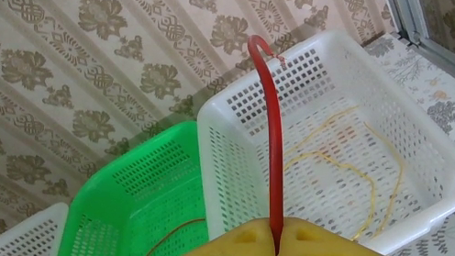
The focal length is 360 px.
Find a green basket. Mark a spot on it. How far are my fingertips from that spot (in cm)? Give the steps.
Where the fingertips would meet: pixel (276, 238), depth ≈ 9.3 cm
Green basket: pixel (147, 193), depth ≈ 63.8 cm
Ahead = object depth - fingertip depth = 63.8 - 9.3 = 54.5 cm
Right of the fingertips ≈ -22.3 cm
Down from the fingertips ≈ 12.8 cm
Straight-line distance = sqrt(ahead^2 + right^2 + down^2) = sqrt(54.5^2 + (-22.3)^2 + 12.8^2) = 60.3 cm
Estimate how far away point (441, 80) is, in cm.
52.2
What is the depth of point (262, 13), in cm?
58.9
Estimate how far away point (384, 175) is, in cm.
45.3
